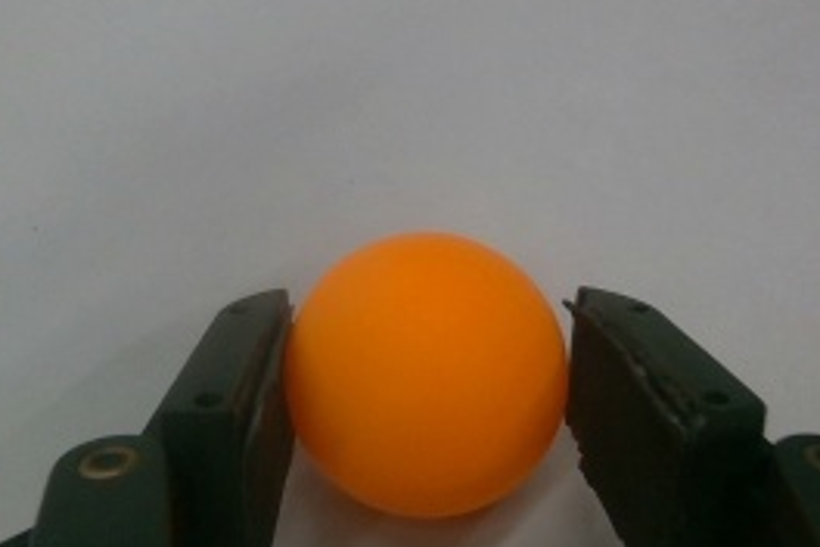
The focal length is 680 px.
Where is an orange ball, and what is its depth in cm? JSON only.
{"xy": [423, 355], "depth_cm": 7.9}
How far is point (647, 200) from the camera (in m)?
0.141
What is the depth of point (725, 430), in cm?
6.5
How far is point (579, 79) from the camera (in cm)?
15.6
